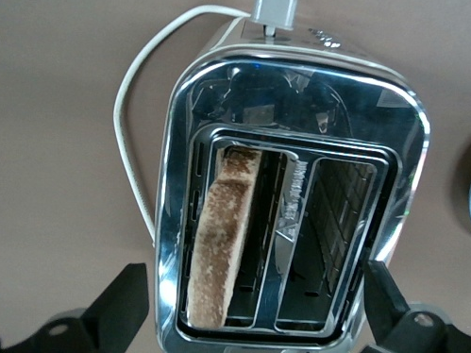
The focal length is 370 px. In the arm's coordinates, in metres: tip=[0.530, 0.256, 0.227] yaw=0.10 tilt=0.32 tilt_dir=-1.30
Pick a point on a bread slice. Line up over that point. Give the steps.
Bread slice: pixel (227, 207)
Going straight down, the gripper lands at: (258, 195)
Error right in the picture: about -0.014 m
Error up in the picture: about 0.019 m, ignoring height (the point only appears below the landing spot because of the viewpoint)
Picture right, in the arm's axes = (cos(yaw), sin(yaw)) = (cos(0.10), sin(0.10)) = (0.995, 0.100)
Picture up, in the arm's axes = (-sin(yaw), cos(yaw)) = (-0.100, 0.995)
Move = error right * picture right + error up * picture up = -0.014 * (0.995, 0.100) + 0.019 * (-0.100, 0.995) = (-0.016, 0.018) m
Target = tip + move = (0.530, 0.256) + (-0.016, 0.018) = (0.514, 0.274) m
Length of the move = sqrt((-0.016)^2 + 0.018^2) = 0.024 m
Already lined up (within 0.02 m)? 0.024 >= 0.02, so no
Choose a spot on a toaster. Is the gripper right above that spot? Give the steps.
Toaster: pixel (336, 122)
Going straight down, the gripper lands at: (258, 195)
Error right in the picture: about 0.044 m
Error up in the picture: about 0.048 m
Picture right, in the arm's axes = (cos(yaw), sin(yaw)) = (cos(0.10), sin(0.10)) = (0.995, 0.100)
Picture up, in the arm's axes = (-sin(yaw), cos(yaw)) = (-0.100, 0.995)
Move = error right * picture right + error up * picture up = 0.044 * (0.995, 0.100) + 0.048 * (-0.100, 0.995) = (0.039, 0.052) m
Target = tip + move = (0.530, 0.256) + (0.039, 0.052) = (0.569, 0.308) m
Length of the move = sqrt(0.039^2 + 0.052^2) = 0.065 m
Lined up (within 0.02 m)? 0.065 >= 0.02, so no
